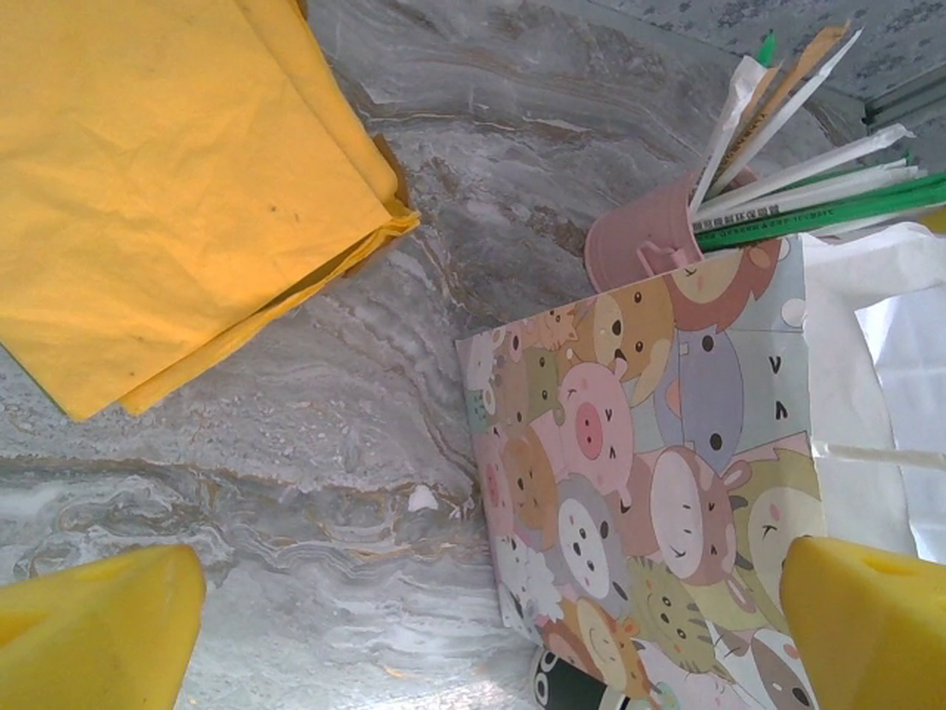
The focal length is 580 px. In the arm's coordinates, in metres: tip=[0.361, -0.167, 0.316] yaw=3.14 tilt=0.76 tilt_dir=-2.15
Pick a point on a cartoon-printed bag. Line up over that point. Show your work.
Cartoon-printed bag: at (642, 422)
Where the gripper would land: (268, 487)
Gap right in the picture: about 0.126 m
Gap up in the picture: about 0.032 m
Picture right, in the arm's axes = (cos(yaw), sin(yaw)) = (cos(3.14), sin(3.14)) = (-1.000, 0.002)
Picture up, in the arm's axes = (-sin(yaw), cos(yaw)) = (-0.002, -1.000)
Move = gap right * picture right + gap up * picture up = 0.126 * (-1.000, 0.002) + 0.032 * (-0.002, -1.000) = (-0.126, -0.032) m
New position = tip + move = (0.361, -0.167) + (-0.126, -0.032) = (0.235, -0.199) m
Length of the move = sqrt((-0.126)^2 + (-0.032)^2) = 0.130 m
Lined up already (within 0.02 m)? 0.130 >= 0.02, so no
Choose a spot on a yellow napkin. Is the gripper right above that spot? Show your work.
Yellow napkin: at (185, 195)
Where the gripper would land: (268, 487)
Gap right in the picture: about -0.057 m
Gap up in the picture: about 0.154 m
Picture right, in the arm's axes = (cos(yaw), sin(yaw)) = (cos(3.14), sin(3.14)) = (-1.000, 0.002)
Picture up, in the arm's axes = (-sin(yaw), cos(yaw)) = (-0.002, -1.000)
Move = gap right * picture right + gap up * picture up = -0.057 * (-1.000, 0.002) + 0.154 * (-0.002, -1.000) = (0.057, -0.154) m
New position = tip + move = (0.361, -0.167) + (0.057, -0.154) = (0.418, -0.321) m
Length of the move = sqrt(0.057^2 + (-0.154)^2) = 0.164 m
Lined up (within 0.02 m)? 0.164 >= 0.02, so no
